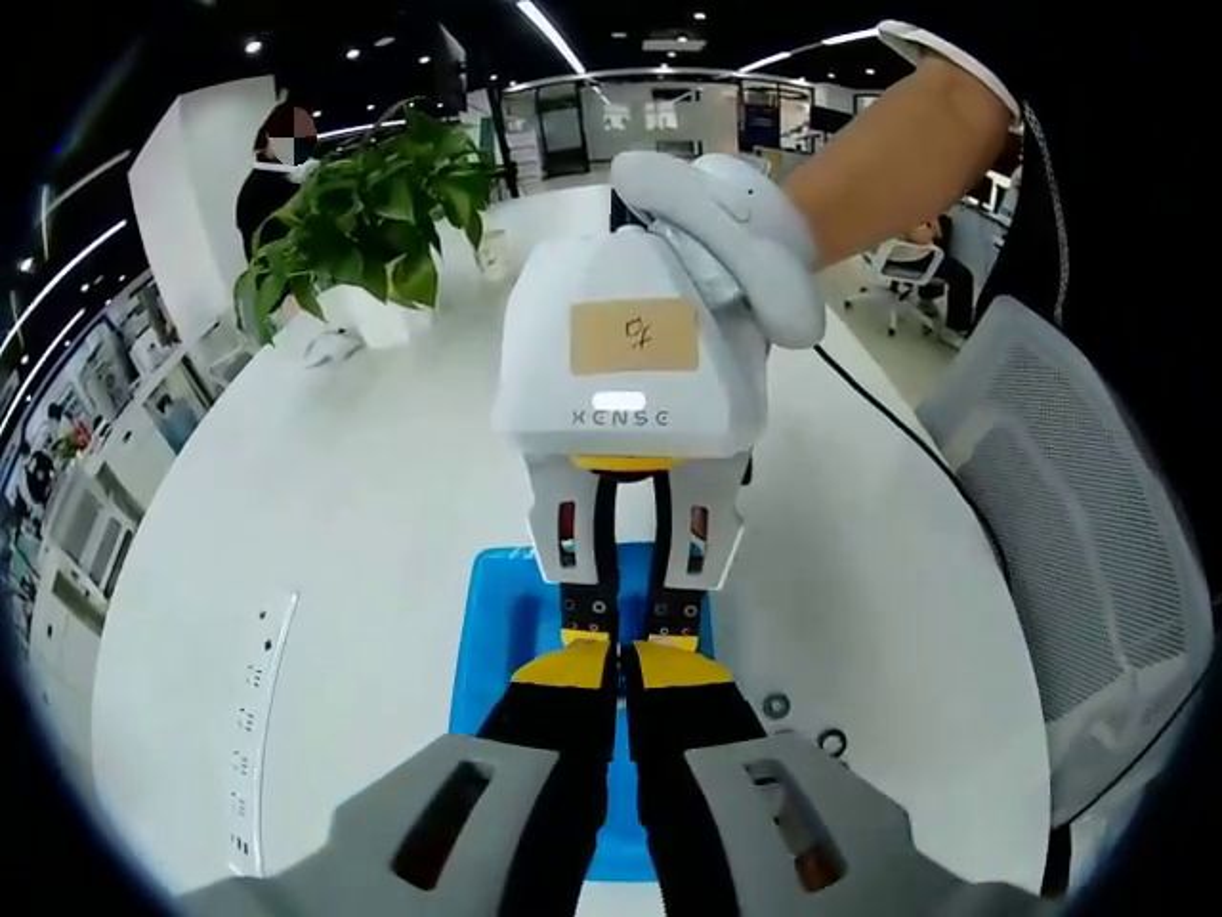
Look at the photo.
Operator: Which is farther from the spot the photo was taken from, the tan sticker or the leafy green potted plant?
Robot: leafy green potted plant
